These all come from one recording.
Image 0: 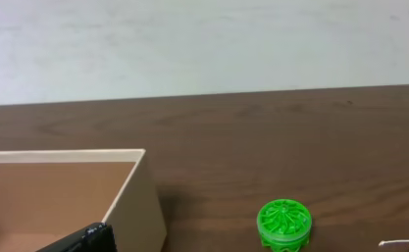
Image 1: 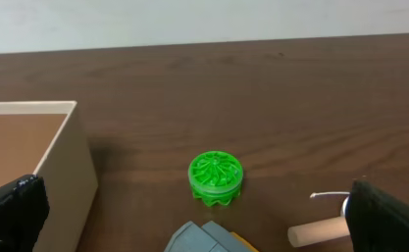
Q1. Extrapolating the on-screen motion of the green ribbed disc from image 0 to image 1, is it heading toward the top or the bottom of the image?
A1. the top

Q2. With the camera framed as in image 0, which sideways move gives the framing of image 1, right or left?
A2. right

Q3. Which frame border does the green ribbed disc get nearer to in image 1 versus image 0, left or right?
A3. left

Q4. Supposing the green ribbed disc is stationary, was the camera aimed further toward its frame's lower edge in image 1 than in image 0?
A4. yes

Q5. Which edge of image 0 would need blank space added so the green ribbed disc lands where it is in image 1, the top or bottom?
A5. bottom

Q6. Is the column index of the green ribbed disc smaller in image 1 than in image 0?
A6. yes

